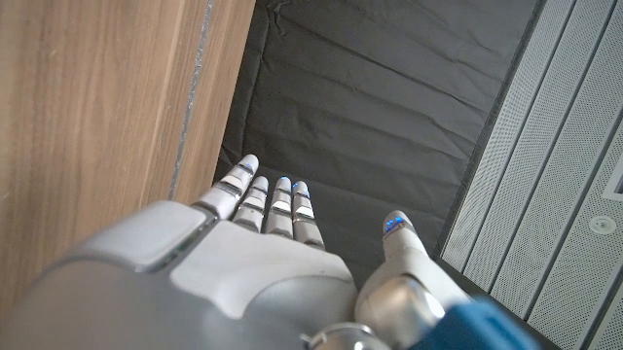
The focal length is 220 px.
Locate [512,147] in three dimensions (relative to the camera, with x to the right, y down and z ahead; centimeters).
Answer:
(124.0, -20.7, 136.9)

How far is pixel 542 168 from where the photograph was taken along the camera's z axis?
1.18 metres

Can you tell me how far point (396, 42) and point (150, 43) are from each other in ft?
2.10

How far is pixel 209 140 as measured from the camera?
531mm

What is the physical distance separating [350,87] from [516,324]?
4.476 feet

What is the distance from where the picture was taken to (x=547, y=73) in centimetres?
129.7

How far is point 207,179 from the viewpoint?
1.974ft

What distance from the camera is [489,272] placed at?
1.29m

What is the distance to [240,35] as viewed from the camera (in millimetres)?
544

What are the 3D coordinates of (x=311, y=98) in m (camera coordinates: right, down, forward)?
(-0.009, -0.232, 0.650)

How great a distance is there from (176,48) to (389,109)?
22.60 inches

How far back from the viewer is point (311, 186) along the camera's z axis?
2.268 feet

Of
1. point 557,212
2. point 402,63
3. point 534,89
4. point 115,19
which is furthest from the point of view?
point 534,89

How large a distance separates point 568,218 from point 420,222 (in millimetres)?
858

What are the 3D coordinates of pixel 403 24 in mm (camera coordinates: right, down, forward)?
(263, -436, 649)

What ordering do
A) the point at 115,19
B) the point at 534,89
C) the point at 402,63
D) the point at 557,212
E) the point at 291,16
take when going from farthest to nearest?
the point at 534,89 > the point at 557,212 > the point at 402,63 > the point at 291,16 > the point at 115,19

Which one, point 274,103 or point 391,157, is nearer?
point 274,103

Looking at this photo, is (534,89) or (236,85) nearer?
(236,85)

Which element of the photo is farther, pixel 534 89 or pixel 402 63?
pixel 534 89

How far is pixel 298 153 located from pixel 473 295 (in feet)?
4.55

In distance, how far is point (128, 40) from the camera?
22.0 cm

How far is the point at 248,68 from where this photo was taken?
616mm

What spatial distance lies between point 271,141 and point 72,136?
0.48 m
